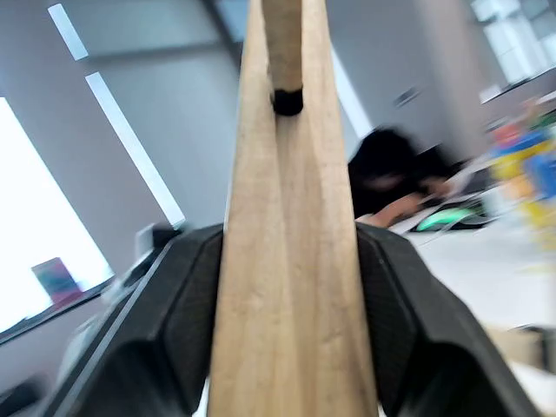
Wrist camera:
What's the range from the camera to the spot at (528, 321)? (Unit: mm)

Around 352mm

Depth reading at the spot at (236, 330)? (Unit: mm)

Around 68mm

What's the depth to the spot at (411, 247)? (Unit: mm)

Around 70mm

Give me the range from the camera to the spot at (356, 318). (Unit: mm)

Around 68mm

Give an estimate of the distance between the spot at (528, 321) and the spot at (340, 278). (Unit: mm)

Around 441mm

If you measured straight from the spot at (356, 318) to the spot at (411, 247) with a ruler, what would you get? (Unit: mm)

Around 24mm

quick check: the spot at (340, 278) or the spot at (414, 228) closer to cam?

The spot at (340, 278)

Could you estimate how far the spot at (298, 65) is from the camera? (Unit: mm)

Around 78mm

